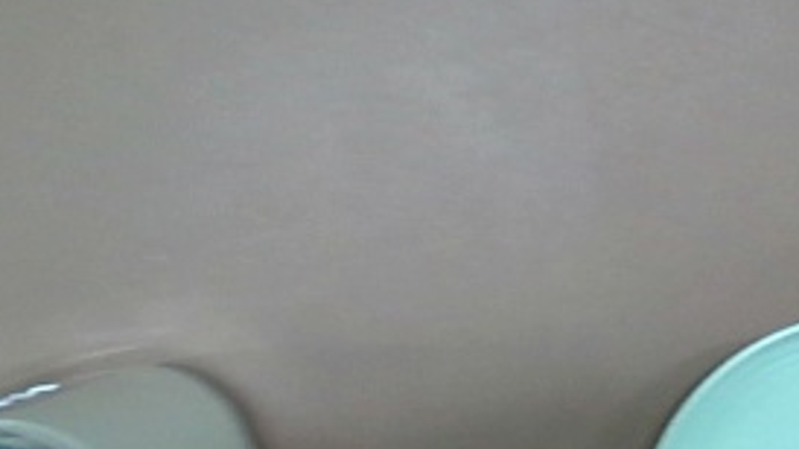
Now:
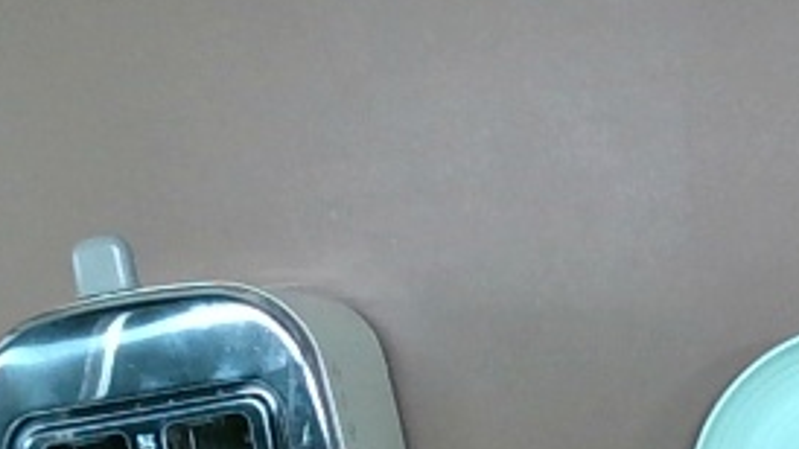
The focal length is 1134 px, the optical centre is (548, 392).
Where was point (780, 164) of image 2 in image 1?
[708, 126]
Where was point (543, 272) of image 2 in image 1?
[430, 296]
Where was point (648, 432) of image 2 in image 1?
out of view
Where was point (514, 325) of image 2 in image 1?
[402, 365]
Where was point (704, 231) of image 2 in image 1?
[623, 221]
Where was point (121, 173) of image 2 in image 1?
out of view
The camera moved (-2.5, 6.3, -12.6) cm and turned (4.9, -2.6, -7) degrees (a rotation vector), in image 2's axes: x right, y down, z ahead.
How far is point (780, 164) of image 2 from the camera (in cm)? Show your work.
In image 1: (708, 126)
Lens distortion: small
Without the rotation = (708, 126) rotated by (-4.9, 2.6, 7) degrees = (783, 249)
Disparity in y = 249 - 164 = 85 px
Pixels from centre = 249 - 392 = -143 px
Depth = (focal length · move down - pixels from centre · move ahead) / disparity = (1134 · 6.3 - (-143) · (-12.6)) / 85 = (7144.2 - 1801.8) / 85 = 5342.4 / 85 = 62.9 cm
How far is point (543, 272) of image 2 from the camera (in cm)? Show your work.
In image 1: (430, 296)
Lens distortion: small
Without the rotation = (430, 296) rotated by (-4.9, 2.6, 7) degrees = (489, 383)
Disparity in y = 383 - 272 = 111 px
Pixels from centre = 383 - 392 = -9 px
Depth = (focal length · move down - pixels from centre · move ahead) / disparity = (1134 · 6.3 - (-9) · (-12.6)) / 111 = (7144.2 - 113.4) / 111 = 7030.8 / 111 = 63.3 cm
